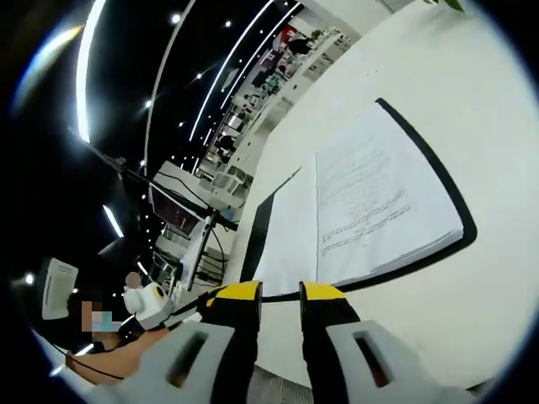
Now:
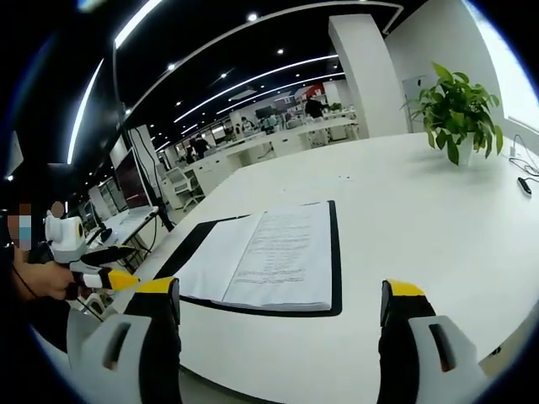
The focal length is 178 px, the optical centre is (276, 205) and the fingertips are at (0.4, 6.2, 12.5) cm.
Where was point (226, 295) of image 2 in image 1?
[318, 276]
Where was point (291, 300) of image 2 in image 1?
[408, 246]
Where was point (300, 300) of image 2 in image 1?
[420, 243]
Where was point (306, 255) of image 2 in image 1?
[392, 172]
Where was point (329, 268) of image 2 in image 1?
[431, 173]
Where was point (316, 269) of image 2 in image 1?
[417, 183]
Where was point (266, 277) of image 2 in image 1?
[359, 228]
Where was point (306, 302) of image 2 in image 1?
[430, 241]
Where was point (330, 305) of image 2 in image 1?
[462, 229]
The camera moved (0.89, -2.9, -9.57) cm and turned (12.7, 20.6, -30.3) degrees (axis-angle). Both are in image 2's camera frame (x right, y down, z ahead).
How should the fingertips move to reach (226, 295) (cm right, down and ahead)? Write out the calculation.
Match in image 1: (318, 276)
Lens distortion: too large to triangulate
Depth ≈ 28.0 cm
Right of the camera ≈ -9.0 cm
Down from the camera ≈ 16.1 cm
From the fingertips = (right, down, depth) - fingertips = (-9.0, 16.1, 28.0) - (0.4, 6.2, 12.5) = (-9.4, 9.9, 15.5) cm
Between the fingers? no
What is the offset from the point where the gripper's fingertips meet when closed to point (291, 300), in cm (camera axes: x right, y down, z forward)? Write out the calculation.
Match in image 1: (408, 246)
Lens distortion: too large to triangulate
Depth ≈ 23.5 cm
Right of the camera ≈ 2.2 cm
Down from the camera ≈ 13.9 cm
From the fingertips = (right, down, depth) - fingertips = (2.2, 13.9, 23.5) - (0.4, 6.2, 12.5) = (1.8, 7.7, 11.0) cm
Between the fingers? no
